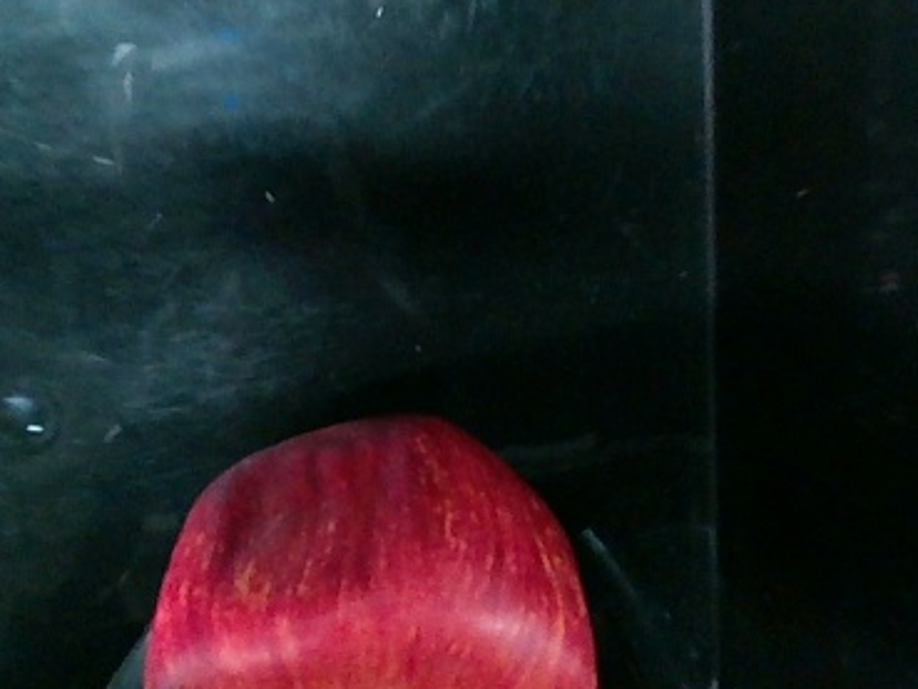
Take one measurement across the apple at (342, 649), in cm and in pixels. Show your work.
Real span: about 5.8 cm
Opposite edges: (148, 649), (595, 649)
Span in pixels = 595 - 148 = 447 px
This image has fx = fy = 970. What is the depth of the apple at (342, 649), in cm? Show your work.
Depth = focal length * real span / span in pixels = 970 * 5.8 / 447 = 12.6 cm
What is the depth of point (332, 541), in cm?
12.4
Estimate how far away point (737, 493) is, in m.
0.22
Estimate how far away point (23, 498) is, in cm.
20.1
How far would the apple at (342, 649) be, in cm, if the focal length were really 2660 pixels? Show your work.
Depth = focal length * real span / span in pixels = 2660 * 5.8 / 447 = 34.5 cm
